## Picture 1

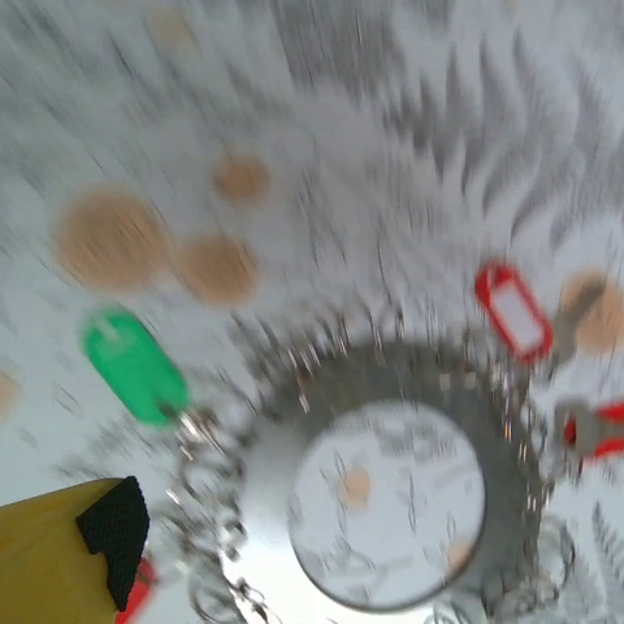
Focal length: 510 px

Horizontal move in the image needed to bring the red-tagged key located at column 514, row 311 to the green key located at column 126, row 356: left.
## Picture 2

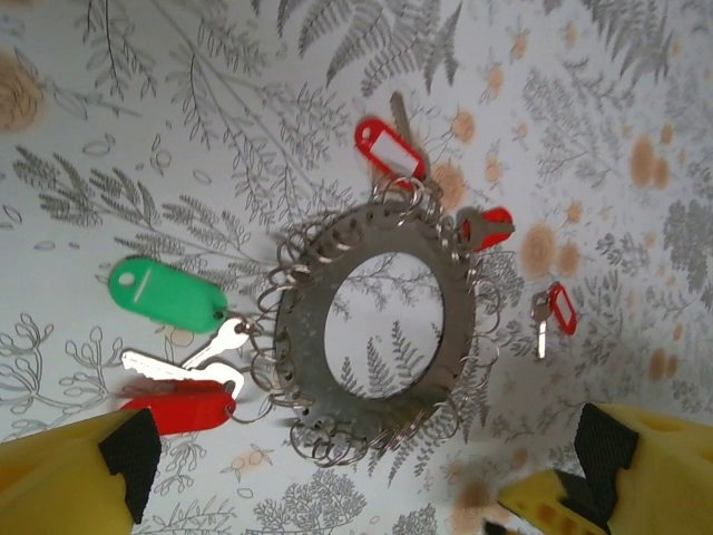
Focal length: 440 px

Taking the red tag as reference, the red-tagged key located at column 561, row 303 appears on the right side in the photo.
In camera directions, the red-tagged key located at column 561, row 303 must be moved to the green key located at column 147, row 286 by 246 millimetres to the left, 21 millimetres up and 168 millimetres back.
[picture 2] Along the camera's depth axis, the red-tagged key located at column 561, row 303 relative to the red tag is farther.
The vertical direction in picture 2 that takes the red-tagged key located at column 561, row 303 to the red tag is down.
